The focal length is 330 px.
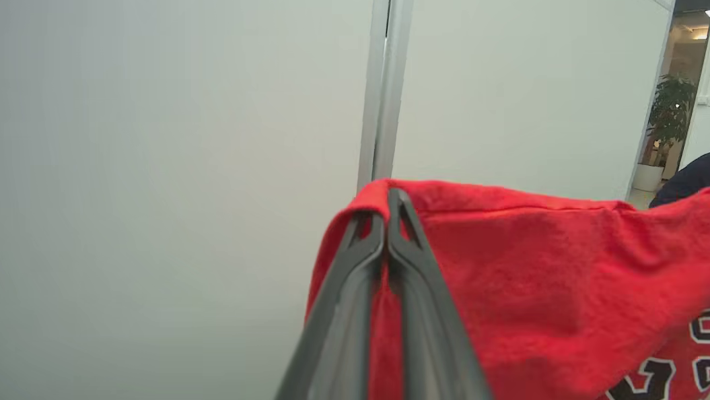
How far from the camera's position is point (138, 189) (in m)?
0.412

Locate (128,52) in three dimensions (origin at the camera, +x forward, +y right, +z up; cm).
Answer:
(36.8, -25.6, 16.6)

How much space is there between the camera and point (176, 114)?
402mm

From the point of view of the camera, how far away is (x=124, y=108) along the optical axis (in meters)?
0.382

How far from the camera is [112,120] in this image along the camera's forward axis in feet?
1.252

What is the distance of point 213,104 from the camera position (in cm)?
41.1

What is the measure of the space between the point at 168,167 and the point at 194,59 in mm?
135

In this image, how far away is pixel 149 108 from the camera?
0.391 meters

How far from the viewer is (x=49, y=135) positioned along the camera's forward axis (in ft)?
1.199

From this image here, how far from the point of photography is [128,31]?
363mm

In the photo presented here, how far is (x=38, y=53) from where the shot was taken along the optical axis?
339 millimetres

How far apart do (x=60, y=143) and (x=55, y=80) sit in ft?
0.224

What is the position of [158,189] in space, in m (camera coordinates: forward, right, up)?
(0.420, -0.245, 0.013)

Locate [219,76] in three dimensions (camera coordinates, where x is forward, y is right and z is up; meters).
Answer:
(0.404, -0.166, 0.152)
